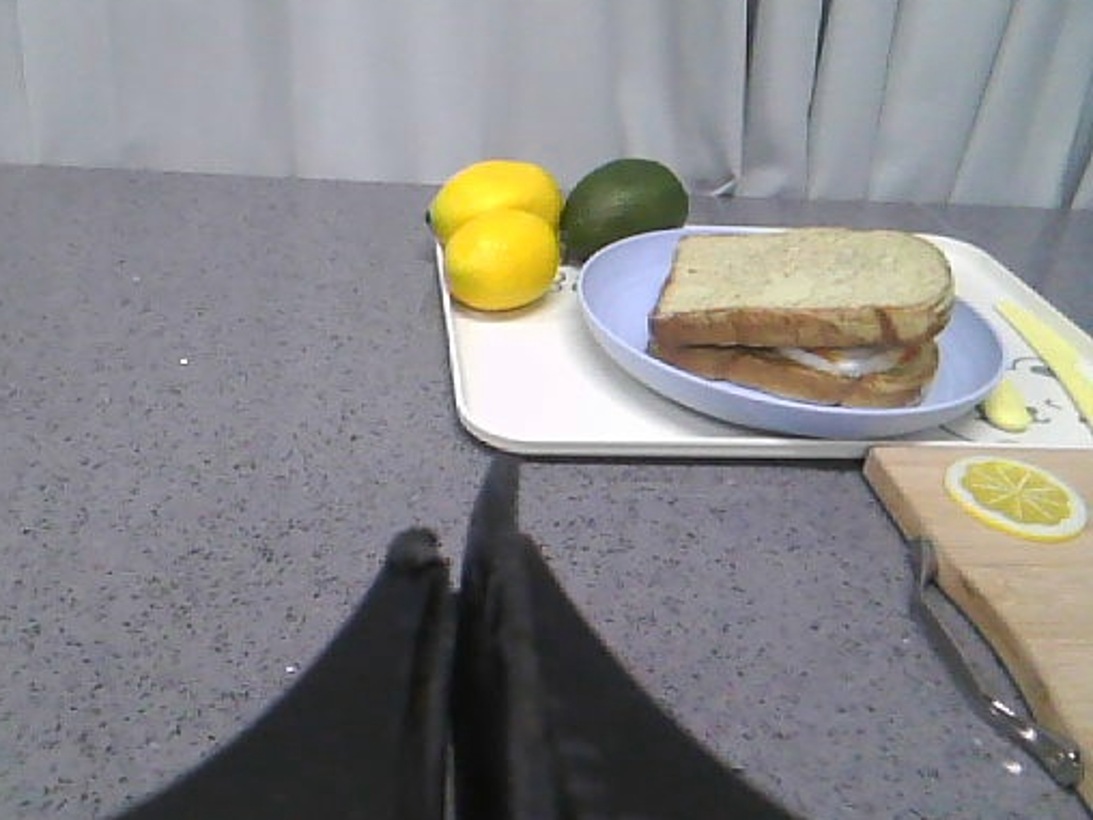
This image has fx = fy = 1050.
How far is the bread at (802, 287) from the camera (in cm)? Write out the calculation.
Real span ≈ 13.9 cm
Edge pixels: (663, 289), (951, 286)
Span in pixels = √((951 - 663)² + (289 - 286)²) = 288 px
Distance = focal length · real span / span in pixels = 1050 · 13.9 / 288 = 50.7 cm
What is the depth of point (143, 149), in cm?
76.8
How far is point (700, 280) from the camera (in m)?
0.560
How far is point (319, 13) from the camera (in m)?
0.732
